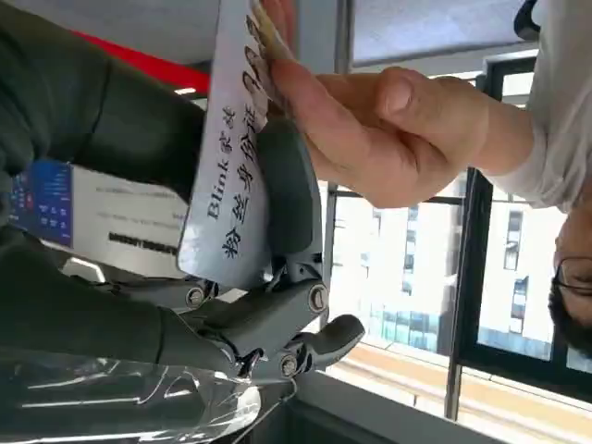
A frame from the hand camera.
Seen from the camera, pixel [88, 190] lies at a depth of sixteen feet.
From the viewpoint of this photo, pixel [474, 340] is twelve feet away.
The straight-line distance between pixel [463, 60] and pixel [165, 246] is eleven feet.
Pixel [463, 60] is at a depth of eleven feet.
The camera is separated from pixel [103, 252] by sixteen feet.
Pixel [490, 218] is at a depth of eleven feet.
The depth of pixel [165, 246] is thirteen feet.
